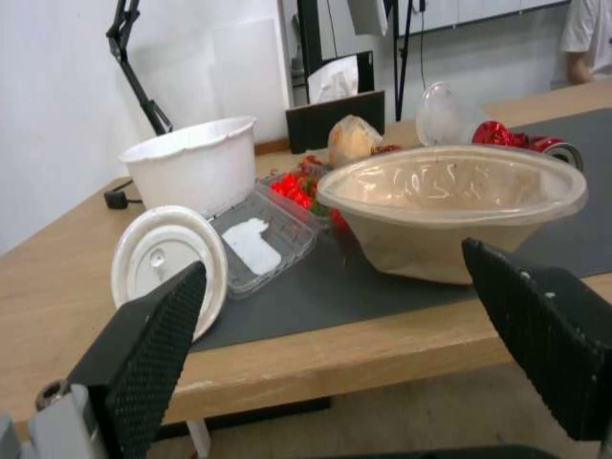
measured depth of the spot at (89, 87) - 0.742 m
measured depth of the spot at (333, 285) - 0.295 m
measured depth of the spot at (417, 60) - 2.720 m
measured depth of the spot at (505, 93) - 2.829 m
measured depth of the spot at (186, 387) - 0.229 m
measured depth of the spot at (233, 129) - 0.608 m
